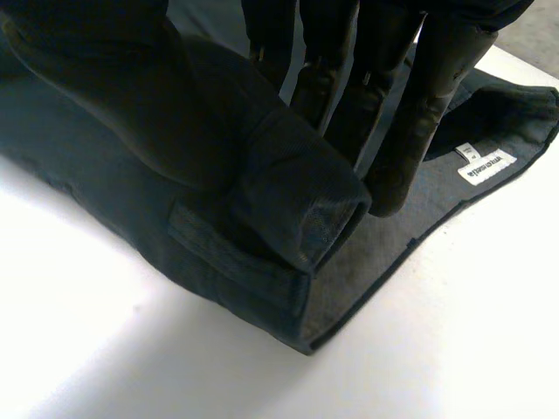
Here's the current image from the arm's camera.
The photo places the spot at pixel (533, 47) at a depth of 57.7 cm.
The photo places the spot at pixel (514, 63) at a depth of 57.1 cm.
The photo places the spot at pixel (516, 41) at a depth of 58.7 cm.
